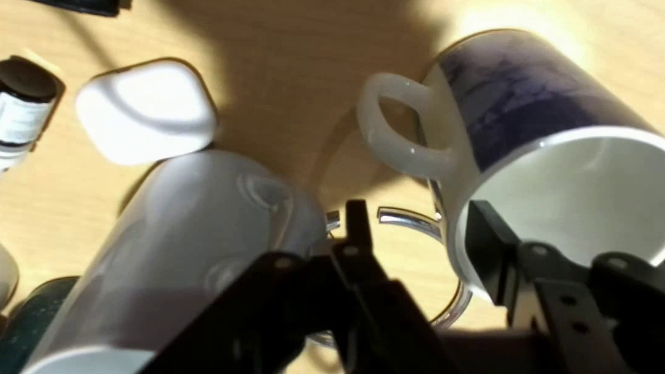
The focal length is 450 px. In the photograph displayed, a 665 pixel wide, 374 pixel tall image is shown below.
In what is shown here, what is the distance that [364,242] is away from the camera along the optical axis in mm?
133

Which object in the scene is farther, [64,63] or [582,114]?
[64,63]

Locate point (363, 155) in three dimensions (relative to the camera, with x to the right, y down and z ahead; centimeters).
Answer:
(1.7, -1.7, 24.1)

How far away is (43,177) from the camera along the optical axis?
0.251 metres

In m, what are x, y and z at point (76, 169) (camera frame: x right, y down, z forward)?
(-0.140, -0.010, 0.247)

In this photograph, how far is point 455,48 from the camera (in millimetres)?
202

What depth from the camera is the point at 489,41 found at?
0.191m

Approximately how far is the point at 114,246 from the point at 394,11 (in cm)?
15.5

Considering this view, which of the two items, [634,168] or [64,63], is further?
[64,63]

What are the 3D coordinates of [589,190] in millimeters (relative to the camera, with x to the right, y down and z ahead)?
(104, 1, 182)

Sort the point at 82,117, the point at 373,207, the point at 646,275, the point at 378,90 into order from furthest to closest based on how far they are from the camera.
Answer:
the point at 373,207 → the point at 82,117 → the point at 378,90 → the point at 646,275

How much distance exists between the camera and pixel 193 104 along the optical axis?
208mm

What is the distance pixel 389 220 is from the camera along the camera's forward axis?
0.265 m

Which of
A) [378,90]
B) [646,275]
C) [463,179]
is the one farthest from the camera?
[378,90]

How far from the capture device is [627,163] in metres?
0.162

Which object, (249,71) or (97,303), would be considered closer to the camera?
(97,303)

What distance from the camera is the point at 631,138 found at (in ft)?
0.410

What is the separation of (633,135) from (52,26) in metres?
0.228

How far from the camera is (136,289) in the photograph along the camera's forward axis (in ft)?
0.513

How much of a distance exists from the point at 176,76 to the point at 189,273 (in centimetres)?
9.3

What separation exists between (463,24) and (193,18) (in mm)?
119

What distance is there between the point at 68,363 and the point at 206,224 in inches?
2.58

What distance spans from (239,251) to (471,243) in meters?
0.087
